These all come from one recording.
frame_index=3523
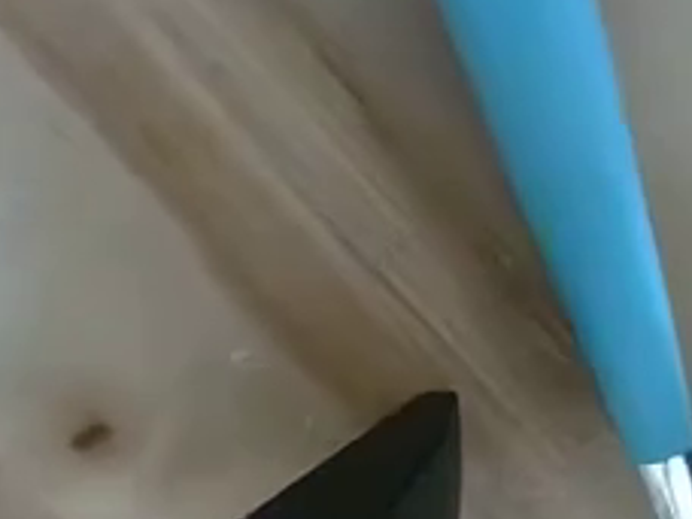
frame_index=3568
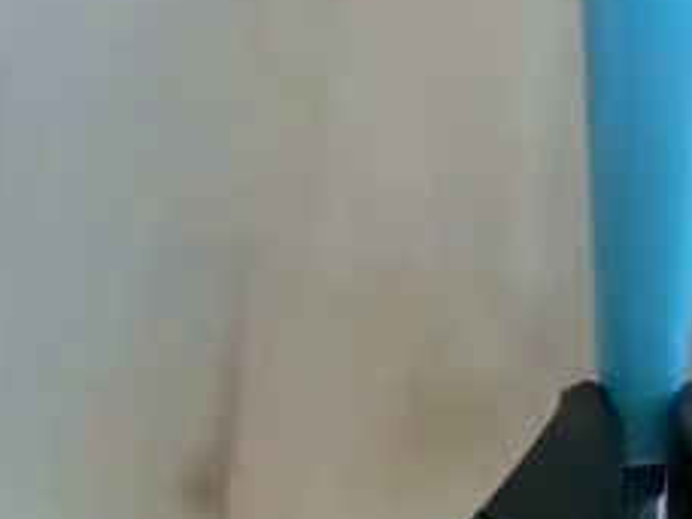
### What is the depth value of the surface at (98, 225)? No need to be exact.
Close to 172 mm.

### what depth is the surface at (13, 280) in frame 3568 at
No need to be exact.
Depth: 172 mm.

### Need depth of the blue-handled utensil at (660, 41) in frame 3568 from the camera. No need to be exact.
The camera is 86 mm from the blue-handled utensil at (660, 41) in frame 3568.

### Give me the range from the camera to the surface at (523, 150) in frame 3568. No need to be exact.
It's 167 mm away.

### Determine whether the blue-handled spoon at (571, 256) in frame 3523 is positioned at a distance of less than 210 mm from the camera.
yes

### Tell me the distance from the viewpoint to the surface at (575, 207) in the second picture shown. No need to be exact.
Depth: 166 mm.

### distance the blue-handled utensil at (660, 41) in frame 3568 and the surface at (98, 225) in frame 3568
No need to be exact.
Just about 110 mm.

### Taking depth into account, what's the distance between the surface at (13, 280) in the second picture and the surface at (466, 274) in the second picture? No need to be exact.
Looks like 72 mm.

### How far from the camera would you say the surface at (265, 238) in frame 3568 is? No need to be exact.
I'd say 170 mm.

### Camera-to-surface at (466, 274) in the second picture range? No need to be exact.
Roughly 167 mm.

